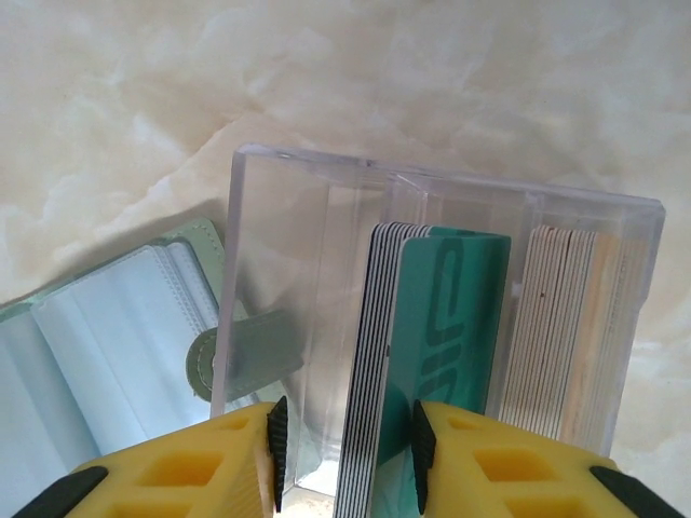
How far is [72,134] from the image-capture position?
16.0 cm

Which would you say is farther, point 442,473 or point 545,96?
point 545,96

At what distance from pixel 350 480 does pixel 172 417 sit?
11.4cm

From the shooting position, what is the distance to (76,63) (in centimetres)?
15.7

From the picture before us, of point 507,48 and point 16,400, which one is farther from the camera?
point 16,400

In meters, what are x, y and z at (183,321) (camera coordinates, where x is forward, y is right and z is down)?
(0.163, -0.063, 0.022)

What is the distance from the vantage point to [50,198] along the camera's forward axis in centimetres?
16.4

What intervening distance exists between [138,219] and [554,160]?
0.501ft

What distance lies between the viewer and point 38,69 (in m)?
0.16

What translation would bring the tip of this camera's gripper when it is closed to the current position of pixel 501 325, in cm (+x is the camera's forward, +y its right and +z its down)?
(3.5, 4.7, -1.7)

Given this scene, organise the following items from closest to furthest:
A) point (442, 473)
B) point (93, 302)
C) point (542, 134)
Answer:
1. point (442, 473)
2. point (542, 134)
3. point (93, 302)

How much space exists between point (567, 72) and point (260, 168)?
0.363 feet

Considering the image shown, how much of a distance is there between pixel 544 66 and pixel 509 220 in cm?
5.3

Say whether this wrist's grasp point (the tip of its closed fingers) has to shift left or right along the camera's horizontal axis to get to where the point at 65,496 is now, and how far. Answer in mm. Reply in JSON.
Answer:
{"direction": "left", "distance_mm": 38}

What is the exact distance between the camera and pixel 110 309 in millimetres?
165

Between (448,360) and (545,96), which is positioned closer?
(448,360)

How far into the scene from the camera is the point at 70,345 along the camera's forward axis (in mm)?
168

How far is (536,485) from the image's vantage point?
2.31 inches

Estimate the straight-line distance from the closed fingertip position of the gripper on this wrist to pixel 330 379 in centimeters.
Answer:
6.7

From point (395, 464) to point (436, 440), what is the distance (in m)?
0.02

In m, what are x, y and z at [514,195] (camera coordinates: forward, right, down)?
(0.146, 0.058, -0.023)

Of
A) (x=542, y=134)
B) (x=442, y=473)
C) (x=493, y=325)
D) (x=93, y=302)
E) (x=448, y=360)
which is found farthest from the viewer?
(x=93, y=302)

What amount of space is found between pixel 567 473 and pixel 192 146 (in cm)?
15.0

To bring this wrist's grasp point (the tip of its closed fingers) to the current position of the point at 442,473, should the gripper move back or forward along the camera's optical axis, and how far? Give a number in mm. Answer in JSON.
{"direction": "back", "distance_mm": 25}

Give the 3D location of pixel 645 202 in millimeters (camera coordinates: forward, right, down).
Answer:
(143, 102, -21)

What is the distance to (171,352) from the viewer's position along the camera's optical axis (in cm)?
16.4

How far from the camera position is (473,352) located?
0.11 m
